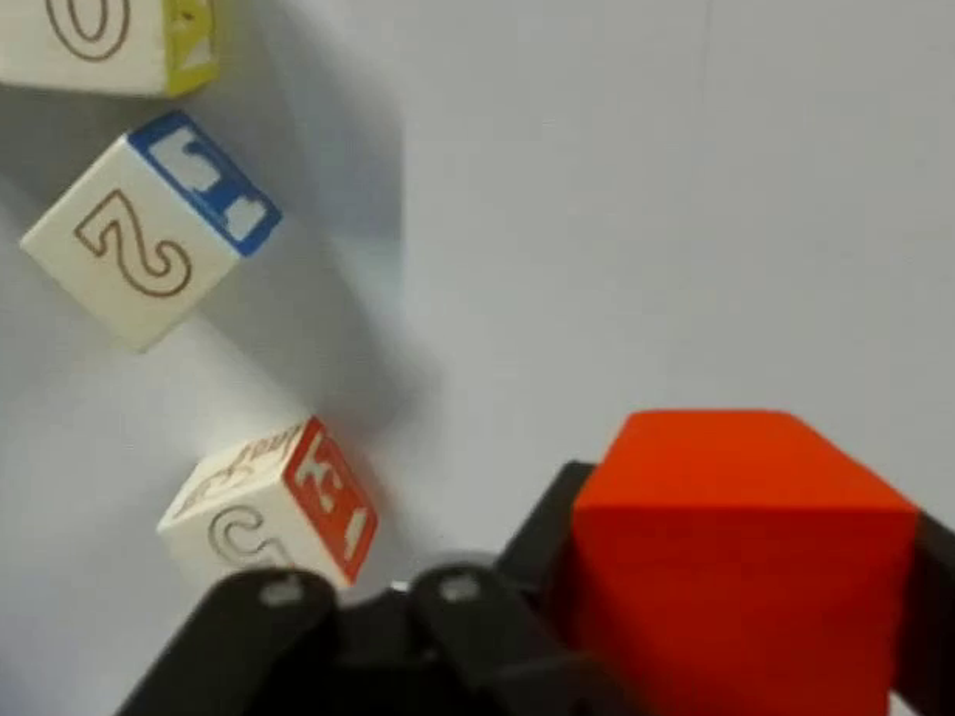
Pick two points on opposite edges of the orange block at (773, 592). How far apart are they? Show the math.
Actual span ≈ 4.1 cm
Edges: (573, 561), (899, 612)
Apparent span = sqrt((899 - 573)^2 + (612 - 561)^2) = 330 px
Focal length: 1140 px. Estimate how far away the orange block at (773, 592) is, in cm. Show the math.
Depth = focal length * actual span / apparent span = 1140 * 4.1 / 330 = 14.2 cm
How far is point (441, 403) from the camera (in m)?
0.25
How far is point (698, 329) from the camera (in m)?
0.24
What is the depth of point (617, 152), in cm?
22.6
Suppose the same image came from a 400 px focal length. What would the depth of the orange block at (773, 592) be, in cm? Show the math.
Depth = focal length * actual span / apparent span = 400 * 4.1 / 330 = 5.0 cm
